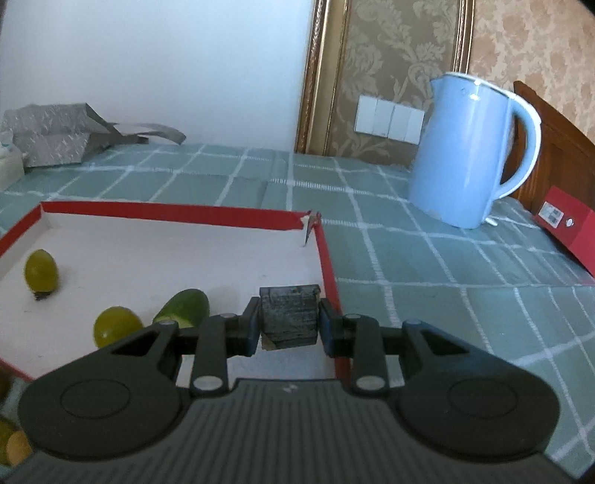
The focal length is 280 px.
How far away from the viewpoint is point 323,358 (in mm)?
166

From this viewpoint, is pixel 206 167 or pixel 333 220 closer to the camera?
pixel 333 220

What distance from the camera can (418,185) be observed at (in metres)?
0.403

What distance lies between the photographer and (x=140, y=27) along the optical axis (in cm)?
50.4

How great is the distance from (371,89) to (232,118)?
35.3 cm

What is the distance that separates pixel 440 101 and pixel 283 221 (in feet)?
1.046

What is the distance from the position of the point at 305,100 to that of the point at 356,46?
179mm

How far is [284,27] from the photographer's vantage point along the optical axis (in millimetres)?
541

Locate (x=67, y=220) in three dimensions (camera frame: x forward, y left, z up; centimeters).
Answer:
(23.4, 24.7, 1.9)

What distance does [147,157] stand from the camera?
0.453 m

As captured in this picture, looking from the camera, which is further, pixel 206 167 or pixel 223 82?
pixel 223 82

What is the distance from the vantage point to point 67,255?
0.203 metres

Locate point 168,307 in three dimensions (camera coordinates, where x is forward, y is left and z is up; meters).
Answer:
(0.154, 0.074, -0.043)

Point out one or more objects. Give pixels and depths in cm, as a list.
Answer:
- dark grey weathered block (289,317): 12.5 cm
- red shallow cardboard tray (167,213): 24.9 cm
- green cucumber stub (186,307): 15.5 cm

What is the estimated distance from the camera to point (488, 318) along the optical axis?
0.689 ft

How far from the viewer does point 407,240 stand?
1.041 feet

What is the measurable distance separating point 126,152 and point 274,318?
52.2 centimetres

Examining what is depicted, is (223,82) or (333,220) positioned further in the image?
(223,82)
